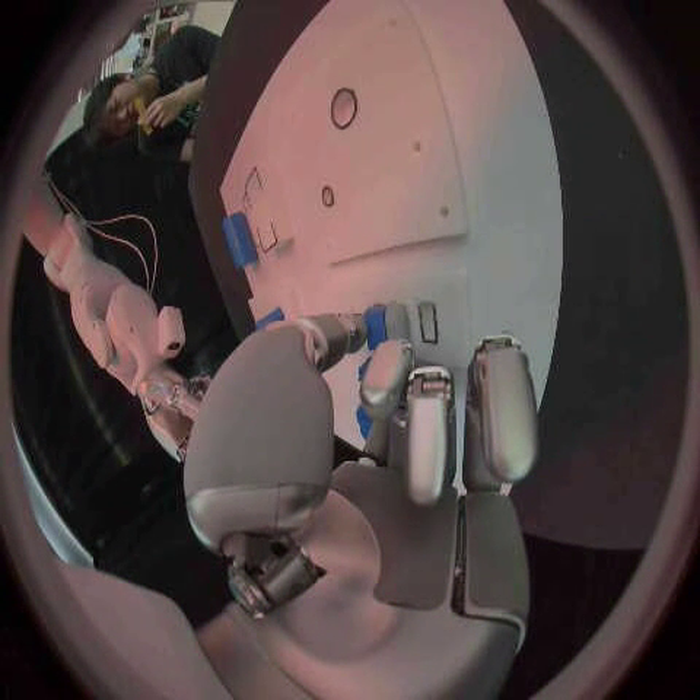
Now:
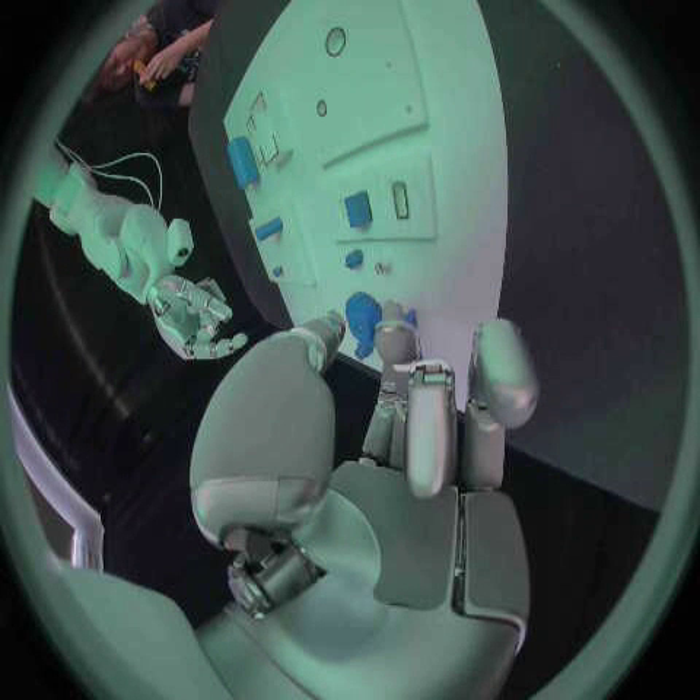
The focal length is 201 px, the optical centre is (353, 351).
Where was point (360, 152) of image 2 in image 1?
[378, 257]
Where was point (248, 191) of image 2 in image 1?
[247, 271]
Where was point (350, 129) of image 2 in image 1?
[365, 226]
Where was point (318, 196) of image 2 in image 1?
[325, 297]
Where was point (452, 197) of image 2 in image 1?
[492, 324]
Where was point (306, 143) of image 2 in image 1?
[310, 234]
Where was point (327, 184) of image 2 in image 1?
[335, 287]
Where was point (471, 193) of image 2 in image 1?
[515, 320]
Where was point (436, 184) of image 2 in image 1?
[474, 308]
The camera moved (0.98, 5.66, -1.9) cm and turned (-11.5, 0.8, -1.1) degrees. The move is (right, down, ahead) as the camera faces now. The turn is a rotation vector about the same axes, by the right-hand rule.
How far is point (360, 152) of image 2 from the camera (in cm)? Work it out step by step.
Same point in image 1: (378, 257)
Lens distortion: too large to triangulate
Depth by eye ~ 13.2 cm
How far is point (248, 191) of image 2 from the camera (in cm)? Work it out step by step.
Same point in image 1: (247, 271)
Lens distortion: too large to triangulate
Depth by eye ~ 25.9 cm
